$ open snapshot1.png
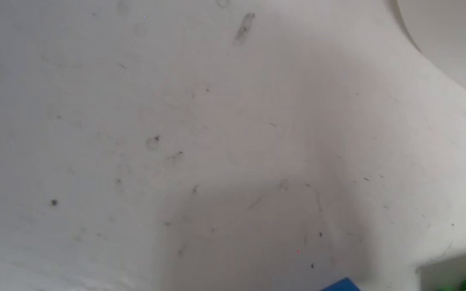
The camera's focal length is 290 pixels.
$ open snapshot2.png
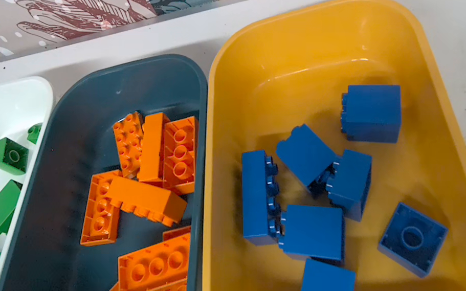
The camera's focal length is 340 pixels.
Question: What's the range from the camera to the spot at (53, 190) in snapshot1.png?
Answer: 10.0 cm

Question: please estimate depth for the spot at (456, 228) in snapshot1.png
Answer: 10.0 cm

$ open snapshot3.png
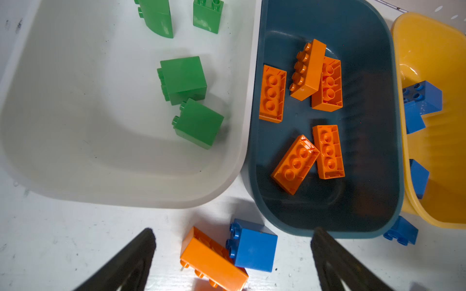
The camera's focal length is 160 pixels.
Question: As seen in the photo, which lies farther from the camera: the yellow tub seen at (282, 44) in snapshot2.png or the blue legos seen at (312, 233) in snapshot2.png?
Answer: The yellow tub

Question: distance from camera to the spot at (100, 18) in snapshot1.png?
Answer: 10.1 cm

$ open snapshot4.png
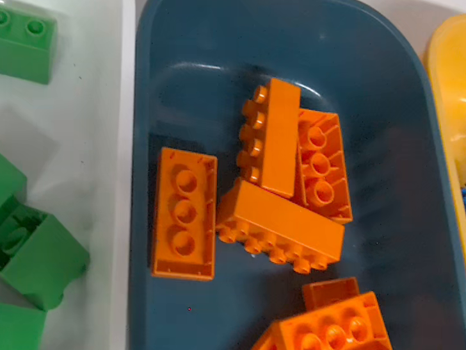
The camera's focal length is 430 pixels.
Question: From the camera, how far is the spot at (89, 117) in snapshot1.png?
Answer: 10.0 cm

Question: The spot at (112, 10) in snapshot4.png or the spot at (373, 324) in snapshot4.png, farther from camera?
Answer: The spot at (373, 324) in snapshot4.png

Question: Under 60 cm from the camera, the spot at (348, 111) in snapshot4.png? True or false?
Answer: True

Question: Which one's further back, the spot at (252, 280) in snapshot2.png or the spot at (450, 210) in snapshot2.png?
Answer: The spot at (252, 280) in snapshot2.png

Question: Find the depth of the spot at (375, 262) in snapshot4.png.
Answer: 26.3 cm

